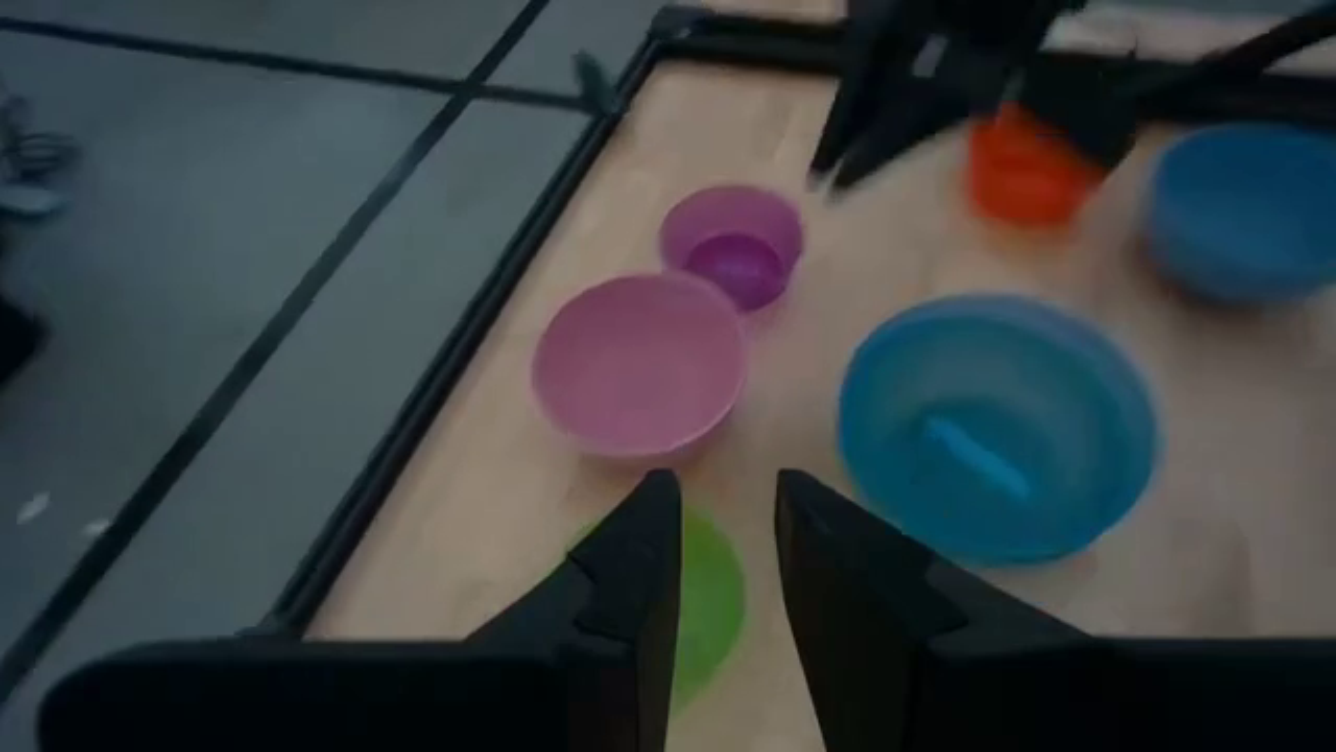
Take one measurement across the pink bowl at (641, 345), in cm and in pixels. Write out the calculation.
Real span ≈ 14.7 cm
Edge pixels: (533, 366), (746, 366)
Span in the image = 746 − 533 = 213 px
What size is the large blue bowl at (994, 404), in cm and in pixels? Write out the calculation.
Real span ≈ 18.1 cm
Edge pixels: (840, 429), (1155, 429)
Span in the image = 1155 − 840 = 315 px
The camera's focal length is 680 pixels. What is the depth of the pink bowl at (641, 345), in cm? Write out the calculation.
Depth = focal length × real span / span in the image = 680 × 14.7 / 213 = 46.9 cm
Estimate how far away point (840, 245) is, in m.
0.596
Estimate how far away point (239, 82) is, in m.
2.156
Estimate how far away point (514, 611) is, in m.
0.062
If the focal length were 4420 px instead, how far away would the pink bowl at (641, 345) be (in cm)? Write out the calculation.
Depth = focal length × real span / span in the image = 4420 × 14.7 / 213 = 305.0 cm
